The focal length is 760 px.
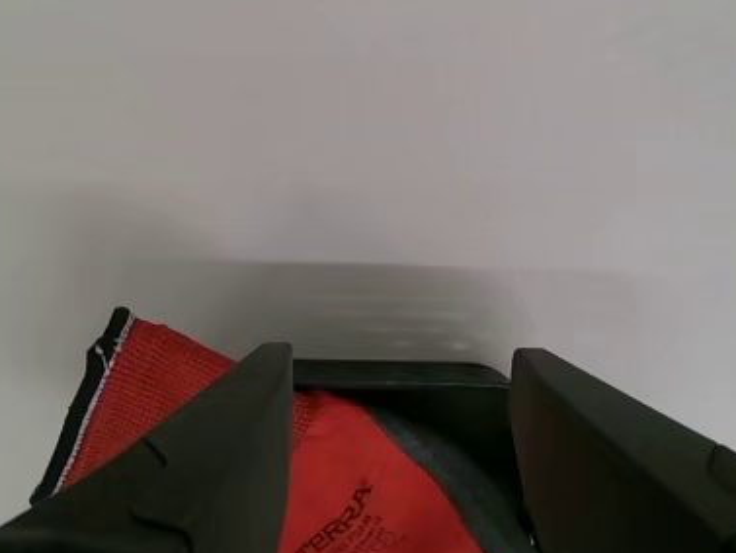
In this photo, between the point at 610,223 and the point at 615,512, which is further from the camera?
the point at 610,223

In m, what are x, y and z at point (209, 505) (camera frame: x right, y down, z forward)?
(-0.013, 0.019, 0.063)

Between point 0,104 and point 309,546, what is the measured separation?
215 millimetres

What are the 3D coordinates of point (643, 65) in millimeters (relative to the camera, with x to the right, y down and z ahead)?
(109, -83, 299)

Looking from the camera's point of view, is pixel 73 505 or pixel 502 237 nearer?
pixel 73 505

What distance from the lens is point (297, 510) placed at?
10.50 inches

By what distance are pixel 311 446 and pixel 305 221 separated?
0.311 feet

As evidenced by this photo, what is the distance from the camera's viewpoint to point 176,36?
30.1 cm

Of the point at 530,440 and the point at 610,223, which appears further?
the point at 610,223

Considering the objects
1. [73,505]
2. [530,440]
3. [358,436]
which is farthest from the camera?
[358,436]

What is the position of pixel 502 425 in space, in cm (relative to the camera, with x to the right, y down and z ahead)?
(4.7, 5.2, 27.2)

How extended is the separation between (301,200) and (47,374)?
132 millimetres

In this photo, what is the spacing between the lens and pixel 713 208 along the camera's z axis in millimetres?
305

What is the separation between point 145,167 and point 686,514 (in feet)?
0.913

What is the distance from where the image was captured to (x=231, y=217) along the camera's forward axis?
1.015ft

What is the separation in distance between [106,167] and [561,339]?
20.0cm

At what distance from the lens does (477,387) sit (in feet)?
0.885

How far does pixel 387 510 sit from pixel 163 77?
0.190 m

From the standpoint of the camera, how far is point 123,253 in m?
0.312

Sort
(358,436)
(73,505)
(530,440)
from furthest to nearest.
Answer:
1. (358,436)
2. (530,440)
3. (73,505)

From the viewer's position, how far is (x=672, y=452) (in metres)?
0.074

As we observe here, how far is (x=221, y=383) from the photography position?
90mm

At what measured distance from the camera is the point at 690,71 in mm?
299
